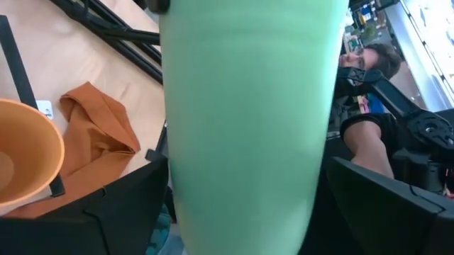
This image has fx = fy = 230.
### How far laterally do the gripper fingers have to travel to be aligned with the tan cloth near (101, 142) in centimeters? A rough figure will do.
left 25cm

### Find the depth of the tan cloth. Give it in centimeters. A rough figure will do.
roughly 43cm

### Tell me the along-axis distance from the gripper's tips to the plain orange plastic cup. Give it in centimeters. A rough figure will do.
roughly 9cm

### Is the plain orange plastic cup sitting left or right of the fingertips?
left

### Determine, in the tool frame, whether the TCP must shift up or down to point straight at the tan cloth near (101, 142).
down

